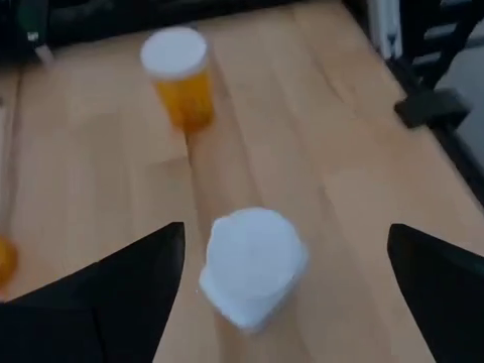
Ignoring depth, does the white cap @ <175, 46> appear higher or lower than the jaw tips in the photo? The white cap @ <175, 46> is higher in the photo.
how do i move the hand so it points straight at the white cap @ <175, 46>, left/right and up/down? Move the gripper 7.1cm left and 6.8cm up.
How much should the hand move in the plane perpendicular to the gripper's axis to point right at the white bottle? About 1.3cm left and 1.5cm down.
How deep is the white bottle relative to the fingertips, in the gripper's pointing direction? Something like 1.8cm.
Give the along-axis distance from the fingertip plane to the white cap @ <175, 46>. 14.2cm in the pointing direction.
